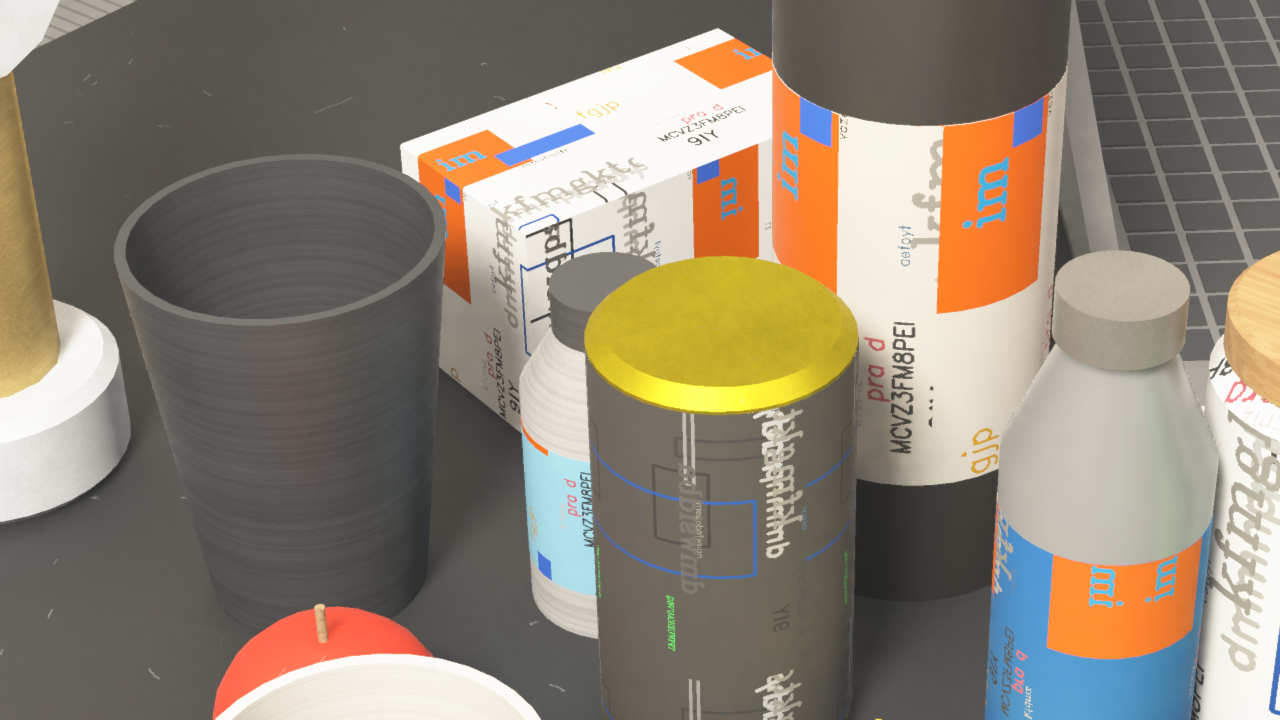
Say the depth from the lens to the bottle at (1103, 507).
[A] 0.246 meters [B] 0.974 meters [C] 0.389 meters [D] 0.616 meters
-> D
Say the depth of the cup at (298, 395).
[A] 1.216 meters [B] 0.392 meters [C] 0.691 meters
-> C
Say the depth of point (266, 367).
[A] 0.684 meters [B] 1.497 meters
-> A
